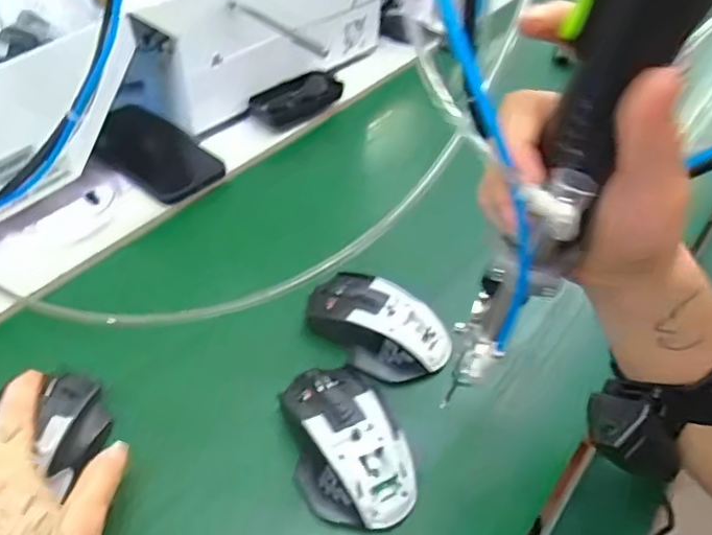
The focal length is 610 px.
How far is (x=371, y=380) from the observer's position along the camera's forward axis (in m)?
0.459

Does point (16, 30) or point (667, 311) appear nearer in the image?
point (667, 311)

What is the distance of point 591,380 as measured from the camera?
1.444ft

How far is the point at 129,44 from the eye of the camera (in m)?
0.514

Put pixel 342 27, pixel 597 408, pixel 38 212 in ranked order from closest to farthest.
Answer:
pixel 597 408 → pixel 38 212 → pixel 342 27

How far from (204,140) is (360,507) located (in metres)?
0.400

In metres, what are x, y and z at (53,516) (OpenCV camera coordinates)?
(-0.147, 0.121, 0.295)

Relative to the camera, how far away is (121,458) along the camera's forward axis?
0.362 m

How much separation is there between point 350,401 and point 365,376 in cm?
5.3

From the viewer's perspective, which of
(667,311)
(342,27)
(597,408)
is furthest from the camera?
(342,27)

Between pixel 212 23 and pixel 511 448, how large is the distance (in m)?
0.449

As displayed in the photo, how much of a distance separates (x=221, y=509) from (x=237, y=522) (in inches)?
0.55

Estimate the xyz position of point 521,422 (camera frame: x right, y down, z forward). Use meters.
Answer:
(0.122, 0.114, 0.447)

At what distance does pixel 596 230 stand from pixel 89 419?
338 millimetres

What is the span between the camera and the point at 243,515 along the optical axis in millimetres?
408

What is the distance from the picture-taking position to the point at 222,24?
0.571 meters

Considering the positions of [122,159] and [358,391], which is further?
[122,159]

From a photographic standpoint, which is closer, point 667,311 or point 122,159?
point 667,311

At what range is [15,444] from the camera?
319mm

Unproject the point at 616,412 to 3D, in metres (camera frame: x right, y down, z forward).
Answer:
(0.142, 0.079, 0.331)

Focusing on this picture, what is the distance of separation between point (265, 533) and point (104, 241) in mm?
290

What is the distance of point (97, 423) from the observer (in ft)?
1.344

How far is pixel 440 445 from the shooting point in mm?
446
